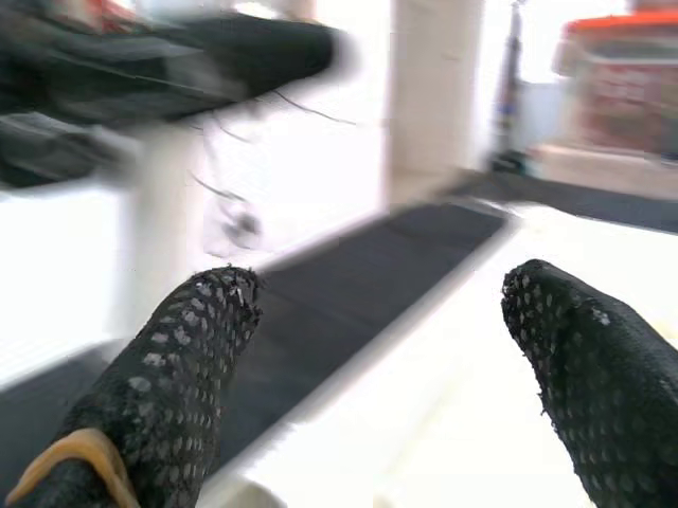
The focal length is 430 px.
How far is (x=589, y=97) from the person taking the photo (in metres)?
0.919

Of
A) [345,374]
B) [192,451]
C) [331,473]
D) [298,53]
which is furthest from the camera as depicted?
[345,374]

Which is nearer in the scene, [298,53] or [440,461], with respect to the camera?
[298,53]

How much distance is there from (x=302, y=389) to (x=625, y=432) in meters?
0.222

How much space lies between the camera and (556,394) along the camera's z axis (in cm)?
7.7

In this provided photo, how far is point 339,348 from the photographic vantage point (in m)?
0.303

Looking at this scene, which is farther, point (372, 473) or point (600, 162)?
point (600, 162)

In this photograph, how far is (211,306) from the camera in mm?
77

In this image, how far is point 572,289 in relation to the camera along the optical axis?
7.8 centimetres

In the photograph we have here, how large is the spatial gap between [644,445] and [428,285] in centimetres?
33.2

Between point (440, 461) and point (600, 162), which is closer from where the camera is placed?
point (440, 461)

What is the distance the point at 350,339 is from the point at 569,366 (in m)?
0.246

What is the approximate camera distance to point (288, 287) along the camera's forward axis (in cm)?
38.9

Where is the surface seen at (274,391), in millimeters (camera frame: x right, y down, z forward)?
(-40, 88, 264)

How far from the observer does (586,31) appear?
2.897ft

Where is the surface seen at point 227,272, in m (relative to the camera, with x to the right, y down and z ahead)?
(-0.023, 0.005, 0.088)

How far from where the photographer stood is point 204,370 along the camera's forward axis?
7.0cm

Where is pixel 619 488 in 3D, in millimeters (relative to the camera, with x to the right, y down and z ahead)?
(41, 35, 62)

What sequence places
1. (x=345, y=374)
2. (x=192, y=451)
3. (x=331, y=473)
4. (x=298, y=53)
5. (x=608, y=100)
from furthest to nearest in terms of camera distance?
(x=608, y=100) > (x=345, y=374) > (x=331, y=473) > (x=298, y=53) > (x=192, y=451)

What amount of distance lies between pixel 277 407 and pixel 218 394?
7.46 inches

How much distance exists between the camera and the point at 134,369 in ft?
0.199

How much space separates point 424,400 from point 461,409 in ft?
0.061
